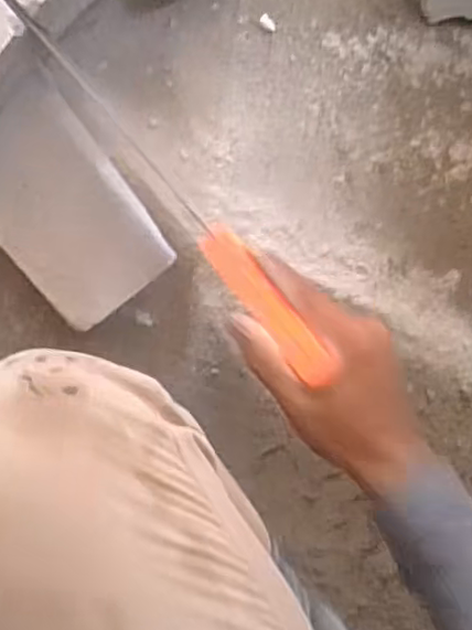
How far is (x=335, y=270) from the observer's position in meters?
0.629

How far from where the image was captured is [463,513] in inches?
16.69

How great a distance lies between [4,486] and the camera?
31.6 cm

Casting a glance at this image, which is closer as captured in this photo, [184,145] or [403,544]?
[403,544]

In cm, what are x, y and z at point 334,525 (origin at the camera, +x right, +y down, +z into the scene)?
(9.3, 19.8, 67.3)

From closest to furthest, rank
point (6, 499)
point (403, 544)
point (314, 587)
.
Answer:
point (6, 499) < point (403, 544) < point (314, 587)

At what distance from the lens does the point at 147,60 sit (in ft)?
1.955

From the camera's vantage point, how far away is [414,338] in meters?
0.639

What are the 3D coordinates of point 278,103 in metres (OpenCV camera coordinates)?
(0.037, -0.186, 0.608)

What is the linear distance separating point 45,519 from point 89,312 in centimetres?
26.0

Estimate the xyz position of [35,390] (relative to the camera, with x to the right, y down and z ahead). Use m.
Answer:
(-0.096, 0.036, 0.338)

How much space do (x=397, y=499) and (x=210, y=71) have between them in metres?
0.386

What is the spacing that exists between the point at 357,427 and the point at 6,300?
1.152 feet

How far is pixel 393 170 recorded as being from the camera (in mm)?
618

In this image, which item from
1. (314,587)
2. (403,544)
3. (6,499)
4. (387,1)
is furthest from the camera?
(314,587)

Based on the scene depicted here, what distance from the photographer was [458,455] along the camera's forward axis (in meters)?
0.654

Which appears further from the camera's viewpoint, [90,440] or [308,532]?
[308,532]

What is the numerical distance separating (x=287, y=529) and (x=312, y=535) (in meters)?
0.028

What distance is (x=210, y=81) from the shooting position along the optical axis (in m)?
0.604

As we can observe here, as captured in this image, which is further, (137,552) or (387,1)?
(387,1)

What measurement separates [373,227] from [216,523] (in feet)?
1.155

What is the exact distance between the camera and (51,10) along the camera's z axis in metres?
0.468

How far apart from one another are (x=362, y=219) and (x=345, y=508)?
273 mm
